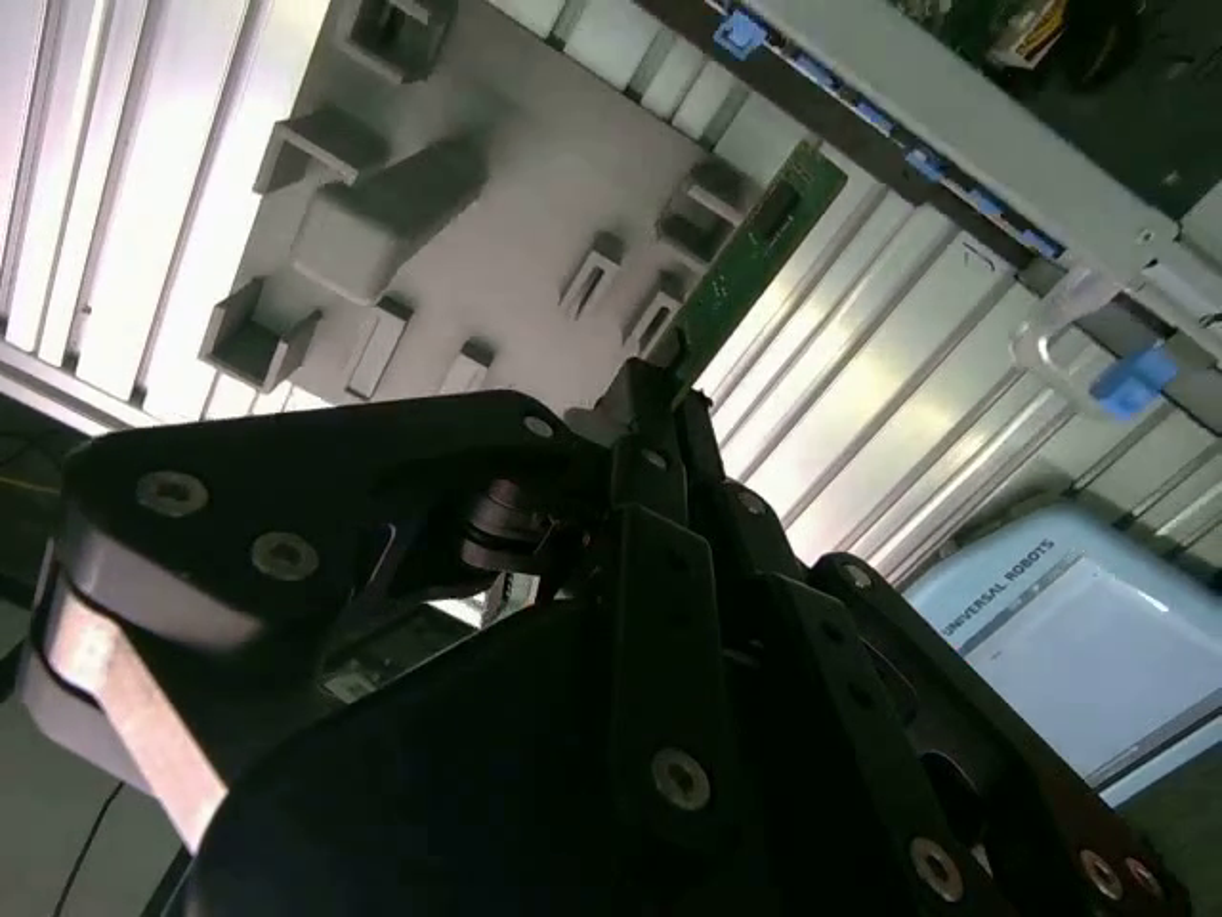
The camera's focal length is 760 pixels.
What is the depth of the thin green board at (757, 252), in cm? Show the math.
Physical span ≈ 5.3 cm
Opposite edges: (674, 367), (826, 159)
Span in pixels = √((826 - 674)² + (367 - 159)²) = 258 px
Depth = focal length × physical span / span in pixels = 760 × 5.3 / 258 = 15.6 cm
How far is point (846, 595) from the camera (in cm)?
11.8
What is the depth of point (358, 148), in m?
0.342
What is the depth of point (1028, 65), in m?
0.284
